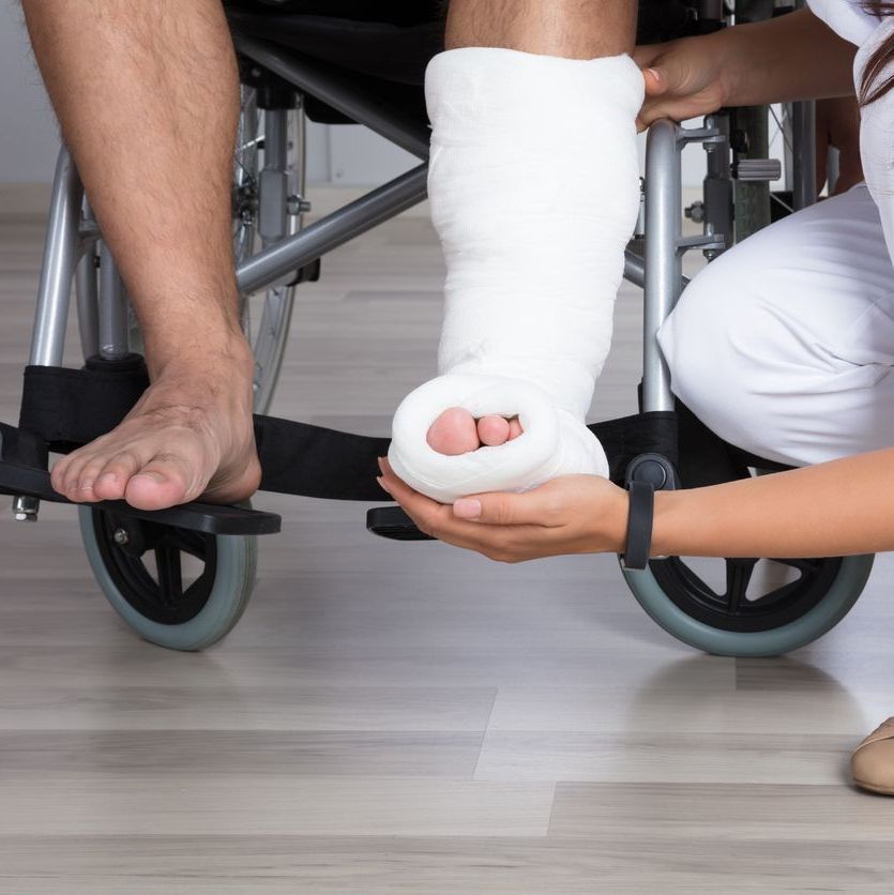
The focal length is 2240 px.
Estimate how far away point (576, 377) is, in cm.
141.5
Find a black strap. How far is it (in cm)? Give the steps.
Pixel: (276, 439)
Endpoints: (25, 412), (672, 460)
Size in the image = √((672 − 25)² + (460 − 412)²) = 649 px
Real size ≈ 46.0 cm
Distance = focal length × real size / size in the image = 2240 × 46.0 / 649 = 158.8 cm
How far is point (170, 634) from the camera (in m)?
1.691
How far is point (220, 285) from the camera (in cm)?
157.7
